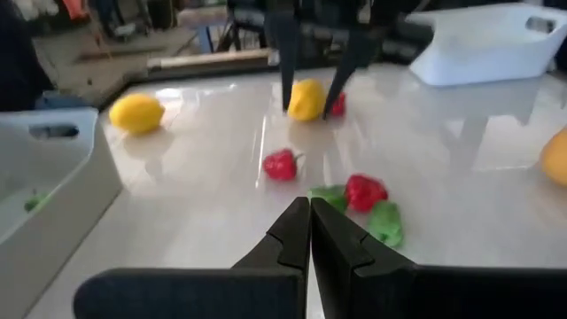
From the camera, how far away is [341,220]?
0.083 meters

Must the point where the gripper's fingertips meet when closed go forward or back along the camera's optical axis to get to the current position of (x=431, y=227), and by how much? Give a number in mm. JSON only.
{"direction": "forward", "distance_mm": 118}

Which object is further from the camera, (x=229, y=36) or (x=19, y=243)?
(x=229, y=36)

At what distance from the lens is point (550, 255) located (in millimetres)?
198

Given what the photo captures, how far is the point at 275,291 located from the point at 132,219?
27.2cm

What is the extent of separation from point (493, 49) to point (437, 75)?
0.073m

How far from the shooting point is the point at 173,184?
30.2cm

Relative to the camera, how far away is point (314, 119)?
38.8cm

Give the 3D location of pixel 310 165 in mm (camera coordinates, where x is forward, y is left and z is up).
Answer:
(308, -27, -3)

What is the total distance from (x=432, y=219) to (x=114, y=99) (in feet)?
1.755

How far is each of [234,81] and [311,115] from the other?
224 mm

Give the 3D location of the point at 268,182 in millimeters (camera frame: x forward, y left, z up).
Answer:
(289, 17, -21)

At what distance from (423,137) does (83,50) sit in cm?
541.1

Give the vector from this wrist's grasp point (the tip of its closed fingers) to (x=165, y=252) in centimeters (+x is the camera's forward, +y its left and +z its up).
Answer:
(12.1, 10.7, -5.4)

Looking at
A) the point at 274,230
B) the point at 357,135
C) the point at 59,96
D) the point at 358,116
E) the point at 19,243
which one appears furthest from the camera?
the point at 59,96

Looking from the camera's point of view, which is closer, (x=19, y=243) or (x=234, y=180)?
(x=19, y=243)

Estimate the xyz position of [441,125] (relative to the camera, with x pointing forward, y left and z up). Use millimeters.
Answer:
(347, -190, 45)

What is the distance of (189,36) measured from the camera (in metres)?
4.371

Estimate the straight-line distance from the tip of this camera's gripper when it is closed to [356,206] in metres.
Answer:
0.140

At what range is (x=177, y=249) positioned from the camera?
0.759 ft

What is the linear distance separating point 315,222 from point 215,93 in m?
0.451

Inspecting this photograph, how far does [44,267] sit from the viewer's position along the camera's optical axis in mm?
212

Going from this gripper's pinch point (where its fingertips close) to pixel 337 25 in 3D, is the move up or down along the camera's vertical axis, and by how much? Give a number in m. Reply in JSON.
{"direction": "up", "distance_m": 0.140}

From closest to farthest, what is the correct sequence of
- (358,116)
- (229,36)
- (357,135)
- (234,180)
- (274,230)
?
(274,230), (234,180), (357,135), (358,116), (229,36)

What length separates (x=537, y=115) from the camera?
346 millimetres

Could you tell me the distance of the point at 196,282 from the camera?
0.113 ft
